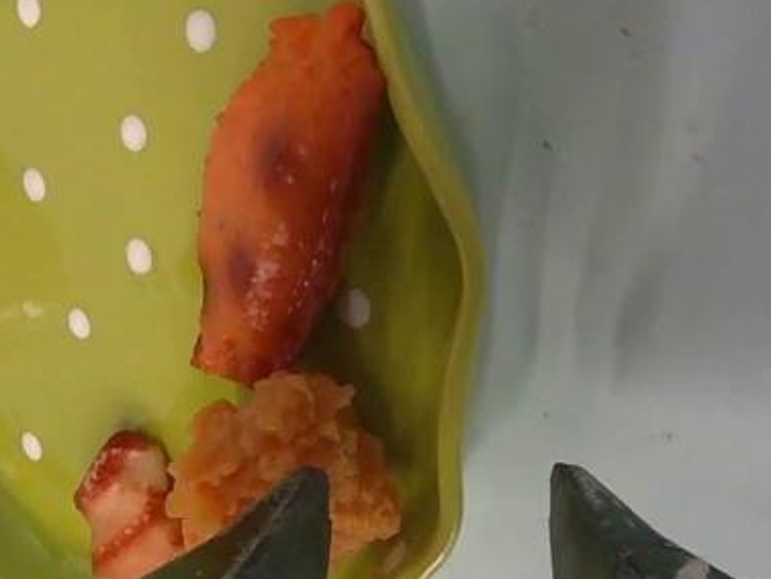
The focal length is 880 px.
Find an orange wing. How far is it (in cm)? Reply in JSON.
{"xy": [293, 136], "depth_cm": 13.8}
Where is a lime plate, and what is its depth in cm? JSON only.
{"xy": [29, 37], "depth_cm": 18.9}
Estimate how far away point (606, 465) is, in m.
0.17
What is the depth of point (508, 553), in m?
0.18
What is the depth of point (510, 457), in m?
0.17
